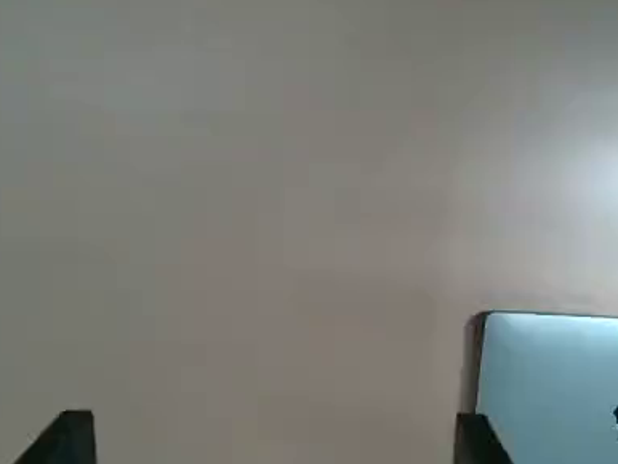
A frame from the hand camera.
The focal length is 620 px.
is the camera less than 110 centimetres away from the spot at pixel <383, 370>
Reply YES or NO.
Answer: YES.
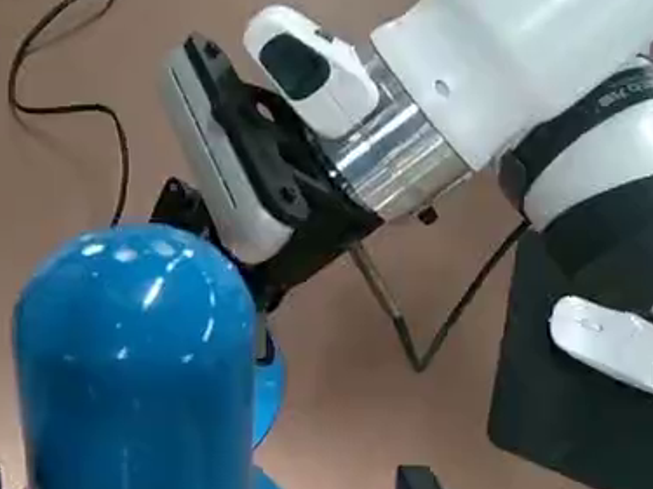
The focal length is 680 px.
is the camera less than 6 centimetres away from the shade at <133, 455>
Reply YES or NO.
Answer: NO.
